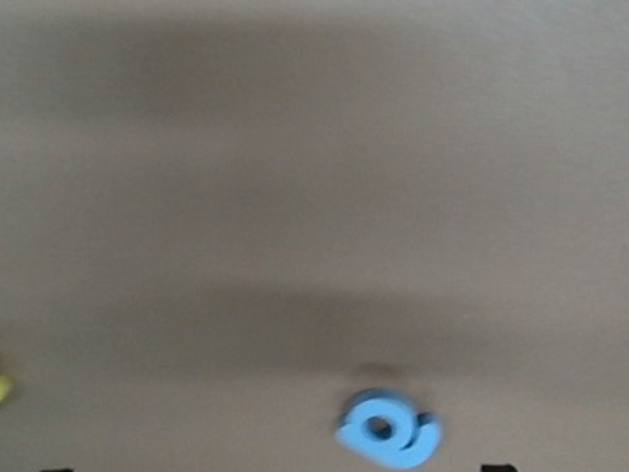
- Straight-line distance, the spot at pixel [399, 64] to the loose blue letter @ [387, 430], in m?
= 0.13
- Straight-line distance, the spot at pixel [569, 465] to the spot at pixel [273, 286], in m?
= 0.13
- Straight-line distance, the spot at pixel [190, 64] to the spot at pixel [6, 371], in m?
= 0.13
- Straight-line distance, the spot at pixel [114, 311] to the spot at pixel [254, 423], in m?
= 0.06
